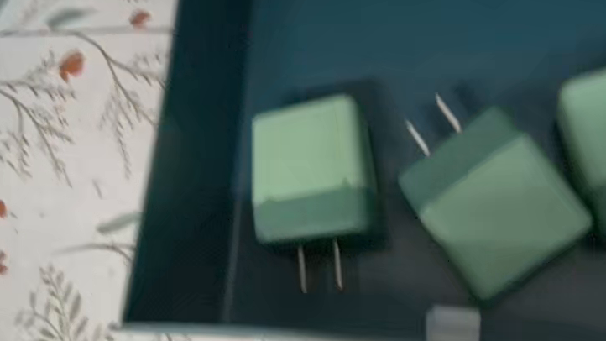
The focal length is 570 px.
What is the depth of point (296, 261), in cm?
21.6
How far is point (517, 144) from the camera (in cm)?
17.6
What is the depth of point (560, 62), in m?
0.208
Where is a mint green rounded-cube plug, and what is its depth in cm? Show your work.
Location: (314, 191)
Edges: (301, 103), (319, 239)
Span in pixels = √((319 − 301)² + (239 − 103)²) = 137 px
Real span ≈ 4.6 cm
Depth = focal length × real span ÷ span in pixels = 570 × 4.6 ÷ 137 = 19.1 cm
